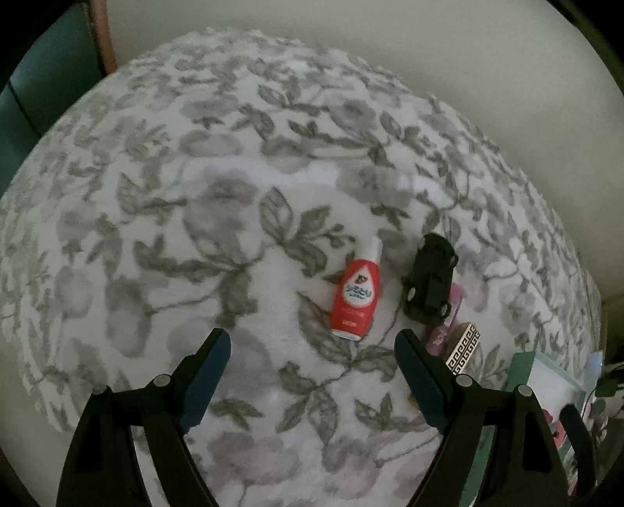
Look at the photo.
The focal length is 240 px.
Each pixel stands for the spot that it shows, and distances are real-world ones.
Point column 155, row 386 and point column 367, row 308 are 12.6 cm apart.
Comparing point column 187, row 296 with point column 449, row 174, the object at greater depth is point column 449, row 174.
The distance between the lens and point column 367, row 308 is 15.0 cm.
The segment joining point column 225, row 72 and point column 449, row 174 has a length of 32.8 cm.
The distance from the camera to point column 155, row 386 is 6.4 cm.
